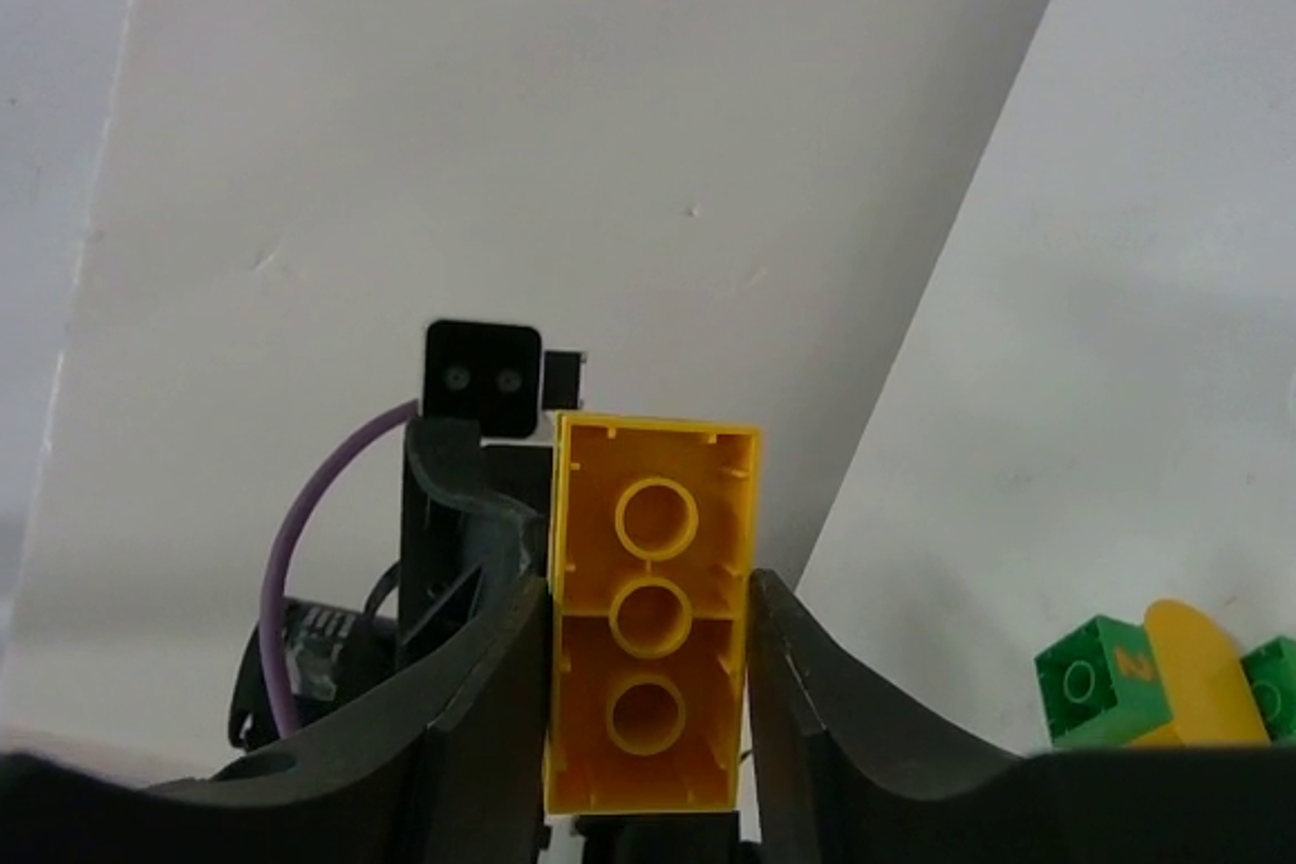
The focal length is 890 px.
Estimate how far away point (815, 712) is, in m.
0.086
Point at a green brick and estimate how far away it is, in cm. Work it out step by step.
Location: (1104, 695)
Endpoints: (1044, 701), (1155, 667)
Span in the image = √((1155 - 1044)² + (701 - 667)²) = 116 px
True span ≈ 3.5 cm
Distance = focal length · true span / span in the image = 890 · 3.5 / 116 = 26.9 cm
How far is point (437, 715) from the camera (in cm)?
8.6
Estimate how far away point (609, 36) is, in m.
0.597
